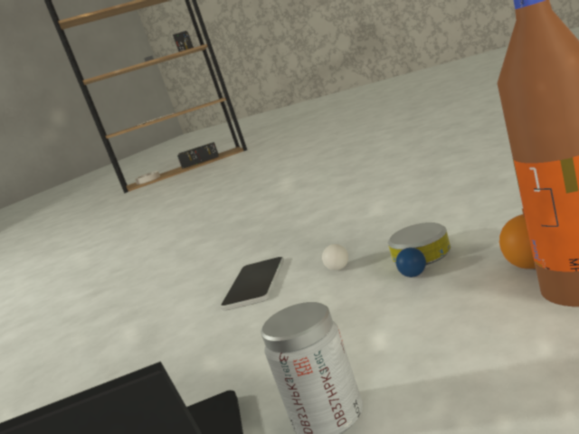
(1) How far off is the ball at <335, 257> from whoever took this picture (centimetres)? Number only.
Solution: 82.3
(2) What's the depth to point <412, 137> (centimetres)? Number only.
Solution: 163.9
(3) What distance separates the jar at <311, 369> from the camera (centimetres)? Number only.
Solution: 46.1
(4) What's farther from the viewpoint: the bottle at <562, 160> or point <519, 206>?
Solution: point <519, 206>
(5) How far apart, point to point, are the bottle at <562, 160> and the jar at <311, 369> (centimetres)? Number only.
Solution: 29.7
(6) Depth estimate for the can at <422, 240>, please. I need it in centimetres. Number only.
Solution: 75.2
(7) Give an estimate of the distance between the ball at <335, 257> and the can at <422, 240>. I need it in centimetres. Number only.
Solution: 13.6
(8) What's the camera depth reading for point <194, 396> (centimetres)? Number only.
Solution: 63.0
